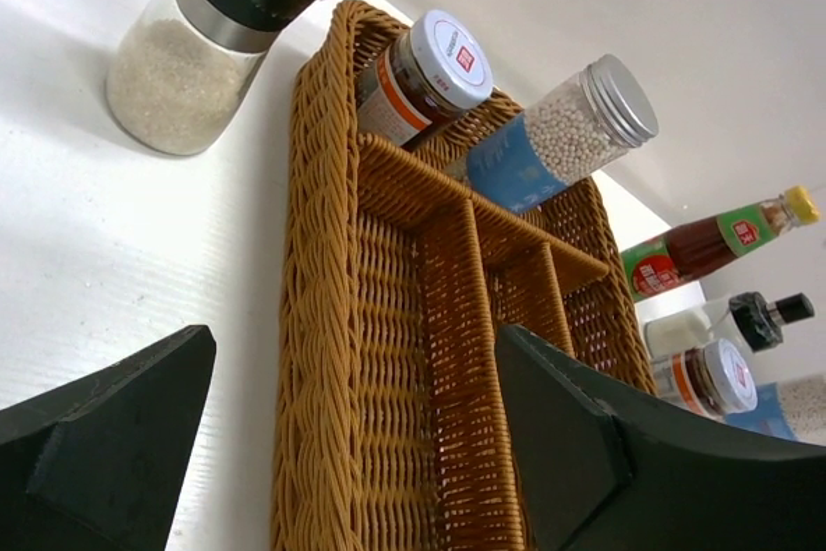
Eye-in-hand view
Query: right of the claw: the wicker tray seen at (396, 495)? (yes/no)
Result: Yes
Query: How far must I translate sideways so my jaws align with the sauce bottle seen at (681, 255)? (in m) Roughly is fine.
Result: Right 0.29 m
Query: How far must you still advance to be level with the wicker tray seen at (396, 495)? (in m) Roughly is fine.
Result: 0.01 m
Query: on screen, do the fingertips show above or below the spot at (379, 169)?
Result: Below
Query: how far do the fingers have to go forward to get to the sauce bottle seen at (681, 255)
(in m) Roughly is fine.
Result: 0.24 m
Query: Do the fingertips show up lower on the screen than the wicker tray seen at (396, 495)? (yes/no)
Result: No
